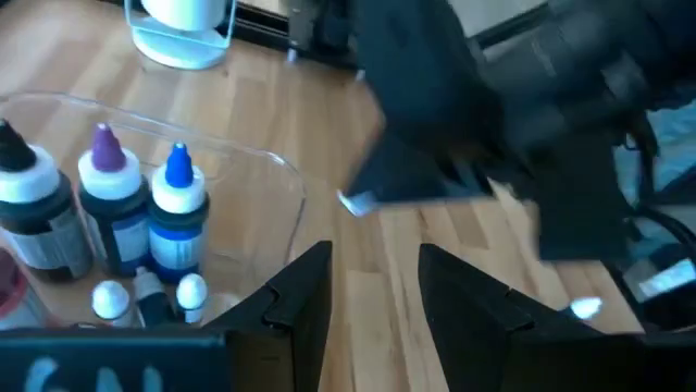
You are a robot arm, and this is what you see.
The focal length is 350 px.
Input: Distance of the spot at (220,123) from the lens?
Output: 15.0 in from the camera.
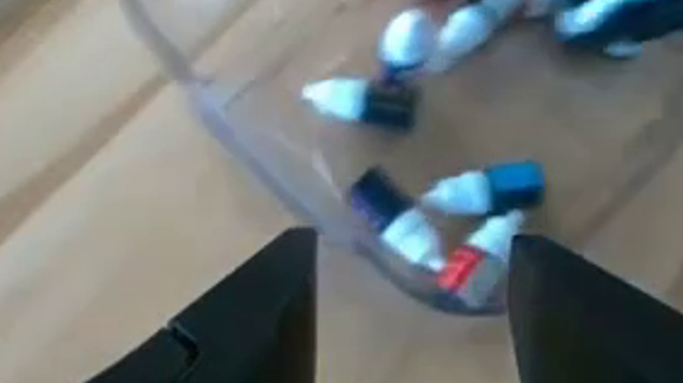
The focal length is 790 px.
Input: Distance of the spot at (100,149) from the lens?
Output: 13.3 in from the camera.
